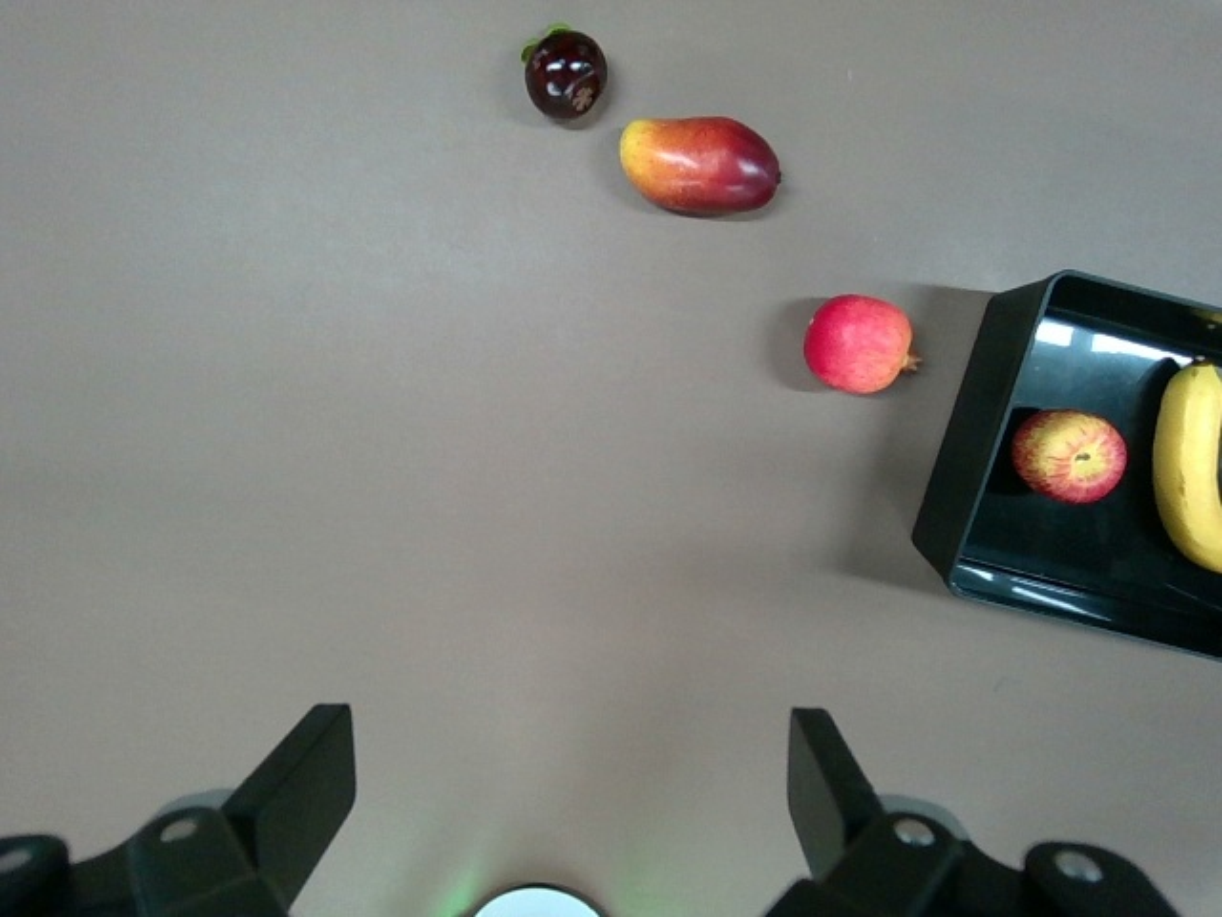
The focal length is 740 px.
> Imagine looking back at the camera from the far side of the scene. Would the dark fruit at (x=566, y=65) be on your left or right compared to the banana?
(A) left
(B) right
(B)
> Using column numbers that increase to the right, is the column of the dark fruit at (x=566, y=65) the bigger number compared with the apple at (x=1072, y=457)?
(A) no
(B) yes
(A)
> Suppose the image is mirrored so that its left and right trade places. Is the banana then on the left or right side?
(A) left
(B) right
(A)
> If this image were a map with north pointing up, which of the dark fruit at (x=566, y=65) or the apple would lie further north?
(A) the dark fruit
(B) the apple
(A)
